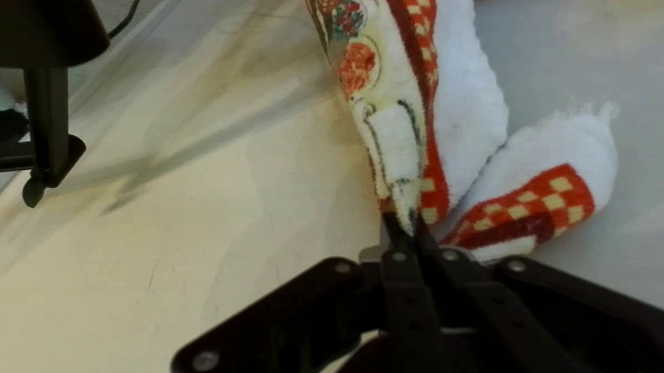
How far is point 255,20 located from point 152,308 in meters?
0.49

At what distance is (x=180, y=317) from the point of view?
0.26 meters

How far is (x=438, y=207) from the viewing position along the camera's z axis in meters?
0.16

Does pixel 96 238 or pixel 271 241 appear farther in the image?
pixel 96 238

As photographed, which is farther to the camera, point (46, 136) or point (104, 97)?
point (104, 97)

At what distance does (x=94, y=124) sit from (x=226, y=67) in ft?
0.83

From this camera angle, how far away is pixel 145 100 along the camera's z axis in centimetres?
59.4

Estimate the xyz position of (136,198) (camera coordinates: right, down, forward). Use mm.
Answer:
(-189, 12, 392)

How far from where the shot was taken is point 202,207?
1.087 feet

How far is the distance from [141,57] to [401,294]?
859mm

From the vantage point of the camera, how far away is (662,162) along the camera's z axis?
0.19 m

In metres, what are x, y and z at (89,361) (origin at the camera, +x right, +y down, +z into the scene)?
(-0.159, 0.115, 0.266)

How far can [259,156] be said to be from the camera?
0.35m

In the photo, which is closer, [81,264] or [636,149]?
[636,149]

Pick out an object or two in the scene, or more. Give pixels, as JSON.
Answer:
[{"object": "cloth", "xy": [461, 91]}]

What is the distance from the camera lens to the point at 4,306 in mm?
363

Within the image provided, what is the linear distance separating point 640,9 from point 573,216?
0.617 ft

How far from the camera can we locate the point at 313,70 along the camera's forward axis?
0.41 m
